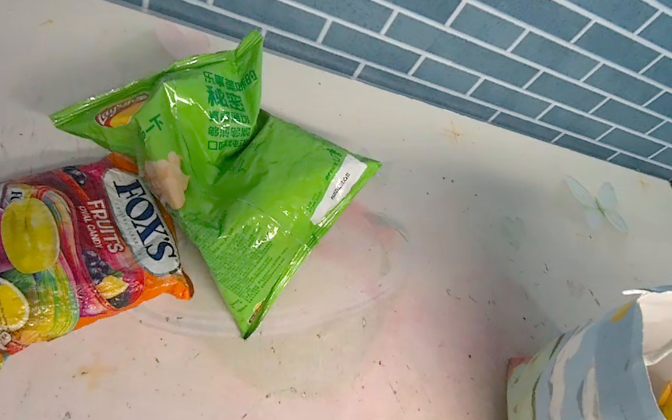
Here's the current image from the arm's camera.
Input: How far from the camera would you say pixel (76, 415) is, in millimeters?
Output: Roughly 331 millimeters.
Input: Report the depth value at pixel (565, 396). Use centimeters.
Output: Roughly 32.2 centimeters.
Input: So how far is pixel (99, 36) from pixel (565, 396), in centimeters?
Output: Roughly 47.7 centimeters.
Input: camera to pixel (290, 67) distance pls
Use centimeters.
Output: Roughly 54.2 centimeters.
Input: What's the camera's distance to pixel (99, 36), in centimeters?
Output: Roughly 46.1 centimeters.
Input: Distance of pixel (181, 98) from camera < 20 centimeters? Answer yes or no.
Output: No.
